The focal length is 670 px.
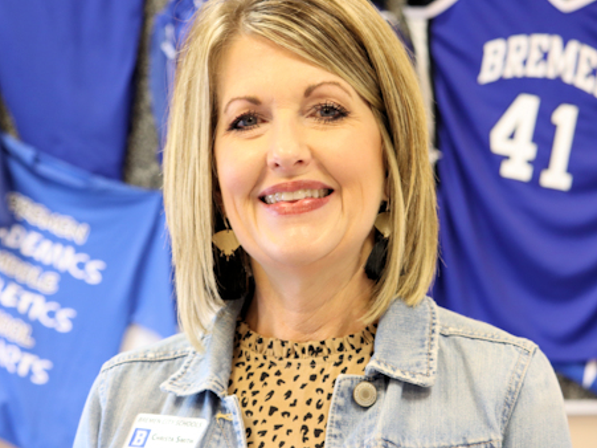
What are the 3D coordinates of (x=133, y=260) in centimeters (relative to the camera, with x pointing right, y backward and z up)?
(-58, -235, -13)

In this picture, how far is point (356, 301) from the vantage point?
1112 mm

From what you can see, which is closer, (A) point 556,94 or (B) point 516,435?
(B) point 516,435

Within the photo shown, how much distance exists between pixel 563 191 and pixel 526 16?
57 cm

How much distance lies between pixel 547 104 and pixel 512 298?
2.07 ft

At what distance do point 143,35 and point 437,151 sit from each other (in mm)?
1139

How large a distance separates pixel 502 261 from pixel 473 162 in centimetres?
33

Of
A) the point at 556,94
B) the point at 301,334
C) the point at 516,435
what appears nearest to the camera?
the point at 516,435

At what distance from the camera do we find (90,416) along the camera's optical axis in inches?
44.0

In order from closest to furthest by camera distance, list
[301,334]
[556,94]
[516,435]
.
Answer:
[516,435] < [301,334] < [556,94]

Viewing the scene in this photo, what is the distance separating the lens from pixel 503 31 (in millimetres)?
2164

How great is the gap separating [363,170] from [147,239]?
1.47 metres

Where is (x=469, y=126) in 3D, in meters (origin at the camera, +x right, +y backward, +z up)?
(0.55, -2.19, 0.32)

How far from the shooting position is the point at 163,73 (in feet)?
7.84

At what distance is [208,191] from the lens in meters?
1.11

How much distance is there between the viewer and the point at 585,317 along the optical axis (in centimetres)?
211

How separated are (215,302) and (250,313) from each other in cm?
7

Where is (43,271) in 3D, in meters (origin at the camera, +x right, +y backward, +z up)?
(-0.94, -2.48, -0.17)

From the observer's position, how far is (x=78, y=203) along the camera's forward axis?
8.03ft

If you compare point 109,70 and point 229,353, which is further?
point 109,70

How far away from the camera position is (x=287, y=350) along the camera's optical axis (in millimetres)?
1093

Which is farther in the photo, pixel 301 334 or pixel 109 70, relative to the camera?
pixel 109 70

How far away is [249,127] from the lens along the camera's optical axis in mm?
1047
